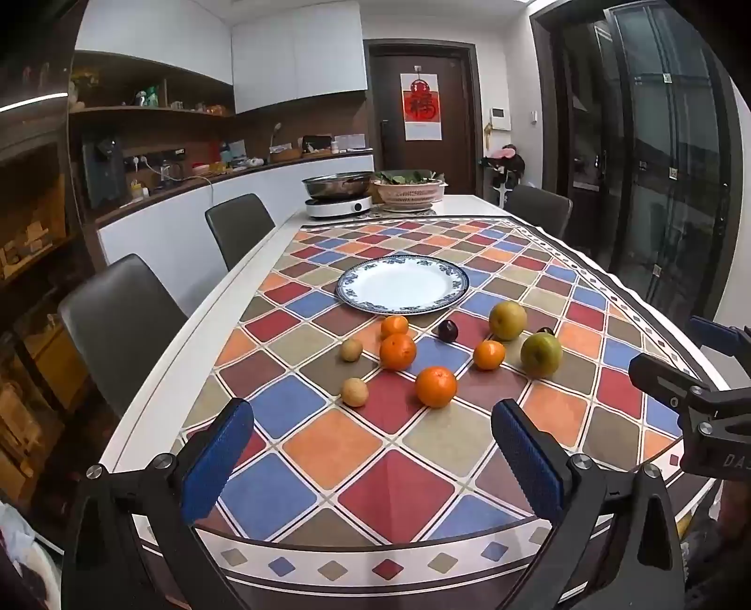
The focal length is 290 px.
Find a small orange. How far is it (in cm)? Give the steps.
Pixel: (394, 327)
Edge pixels: (380, 329), (408, 322)
Apparent span = sqrt((408 - 380)^2 + (329 - 322)^2) = 29 px
Real span ≈ 3.5 cm
Depth = focal length * real span / apparent span = 290 * 3.5 / 29 = 35.0 cm
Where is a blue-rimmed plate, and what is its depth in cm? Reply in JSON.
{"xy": [403, 284], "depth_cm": 48.6}
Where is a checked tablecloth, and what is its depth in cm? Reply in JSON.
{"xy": [394, 488], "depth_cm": 19.9}
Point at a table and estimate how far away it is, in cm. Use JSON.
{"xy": [155, 412], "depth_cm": 26.8}
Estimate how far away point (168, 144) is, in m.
1.27
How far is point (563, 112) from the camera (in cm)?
131.9
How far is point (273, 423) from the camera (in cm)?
26.1
